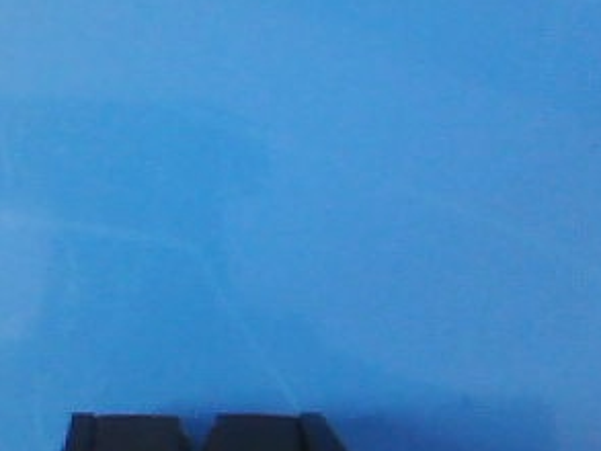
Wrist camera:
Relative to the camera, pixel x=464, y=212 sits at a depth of 5.2 in.
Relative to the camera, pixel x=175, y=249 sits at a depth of 5.0 in.
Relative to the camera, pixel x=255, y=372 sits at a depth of 5.0 in.
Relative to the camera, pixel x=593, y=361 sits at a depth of 5.3 in.
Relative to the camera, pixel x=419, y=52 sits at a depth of 5.2 in.
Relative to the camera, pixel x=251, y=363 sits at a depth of 5.0 in.
